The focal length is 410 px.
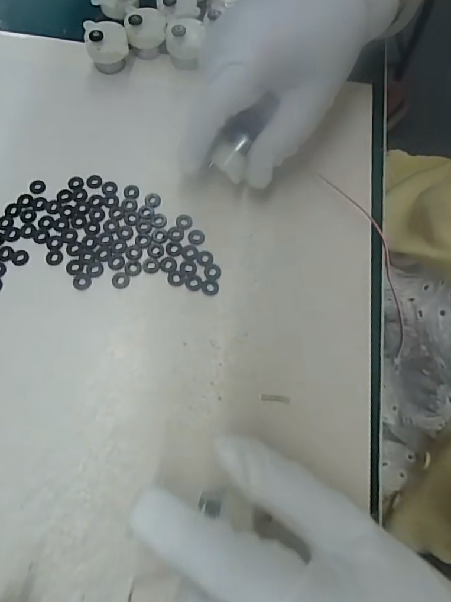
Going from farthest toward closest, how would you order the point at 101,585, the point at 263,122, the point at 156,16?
the point at 156,16
the point at 263,122
the point at 101,585

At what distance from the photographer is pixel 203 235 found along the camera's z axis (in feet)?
0.864

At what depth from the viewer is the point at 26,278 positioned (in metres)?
0.241

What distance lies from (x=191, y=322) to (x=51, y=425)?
95mm

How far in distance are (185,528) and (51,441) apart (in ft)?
0.288

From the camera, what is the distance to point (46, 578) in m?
0.203

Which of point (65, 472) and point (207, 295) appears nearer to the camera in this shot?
point (65, 472)

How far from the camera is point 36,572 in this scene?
0.203m

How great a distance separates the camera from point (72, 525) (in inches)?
8.25

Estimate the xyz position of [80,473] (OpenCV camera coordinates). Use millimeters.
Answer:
(-76, 87, 217)

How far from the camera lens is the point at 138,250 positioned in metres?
0.256

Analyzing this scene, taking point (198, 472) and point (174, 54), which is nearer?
point (198, 472)

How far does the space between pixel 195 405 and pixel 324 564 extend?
90 mm

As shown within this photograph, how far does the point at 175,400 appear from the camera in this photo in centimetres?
23.2

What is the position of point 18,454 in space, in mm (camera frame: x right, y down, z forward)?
(-110, 79, 216)

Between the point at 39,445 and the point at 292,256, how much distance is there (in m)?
0.180

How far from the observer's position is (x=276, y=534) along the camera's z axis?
18.0 cm

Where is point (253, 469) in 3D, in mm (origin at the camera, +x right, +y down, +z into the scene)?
(10, 71, 192)

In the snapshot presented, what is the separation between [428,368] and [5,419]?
10.34 inches

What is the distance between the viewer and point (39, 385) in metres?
0.225

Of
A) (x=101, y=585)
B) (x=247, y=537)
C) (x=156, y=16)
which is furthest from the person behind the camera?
(x=156, y=16)

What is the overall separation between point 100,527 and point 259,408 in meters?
0.098

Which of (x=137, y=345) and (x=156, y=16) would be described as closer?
(x=137, y=345)
